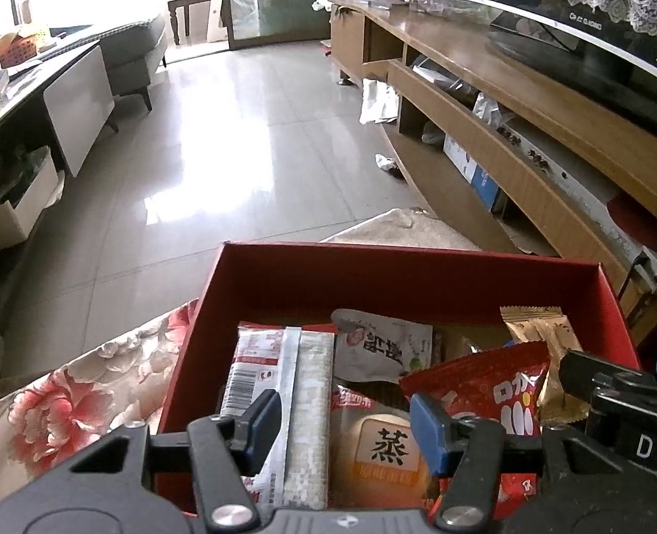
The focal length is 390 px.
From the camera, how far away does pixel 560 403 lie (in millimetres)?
169

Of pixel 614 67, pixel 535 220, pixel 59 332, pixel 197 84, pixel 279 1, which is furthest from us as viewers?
pixel 279 1

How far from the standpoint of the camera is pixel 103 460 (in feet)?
0.240

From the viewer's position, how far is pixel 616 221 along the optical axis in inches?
12.52

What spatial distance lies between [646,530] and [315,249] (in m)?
0.237

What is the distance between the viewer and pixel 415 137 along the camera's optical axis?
2.781 feet

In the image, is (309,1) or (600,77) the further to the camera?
(309,1)

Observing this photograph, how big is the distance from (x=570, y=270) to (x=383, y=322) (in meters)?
0.143

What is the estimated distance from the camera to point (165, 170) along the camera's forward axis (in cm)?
106.7

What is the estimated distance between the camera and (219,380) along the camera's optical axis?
23.9cm

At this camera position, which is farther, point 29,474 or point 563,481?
point 29,474

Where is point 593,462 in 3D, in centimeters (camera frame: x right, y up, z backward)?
(6.4, -4.5, -7.0)

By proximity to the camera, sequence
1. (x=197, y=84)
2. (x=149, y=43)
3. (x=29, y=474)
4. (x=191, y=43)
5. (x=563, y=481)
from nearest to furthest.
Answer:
1. (x=563, y=481)
2. (x=29, y=474)
3. (x=149, y=43)
4. (x=197, y=84)
5. (x=191, y=43)

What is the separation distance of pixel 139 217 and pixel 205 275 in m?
0.314

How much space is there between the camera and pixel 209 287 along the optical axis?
0.239 m

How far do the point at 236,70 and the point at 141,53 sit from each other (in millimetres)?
622

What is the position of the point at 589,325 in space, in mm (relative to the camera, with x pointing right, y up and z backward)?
(192, -39, -241)

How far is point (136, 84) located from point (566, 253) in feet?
5.150

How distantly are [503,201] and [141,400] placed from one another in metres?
0.602

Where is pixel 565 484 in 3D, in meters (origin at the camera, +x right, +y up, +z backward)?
(0.046, -0.041, -0.058)

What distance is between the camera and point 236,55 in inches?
80.87

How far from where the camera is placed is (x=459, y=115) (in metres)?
0.536
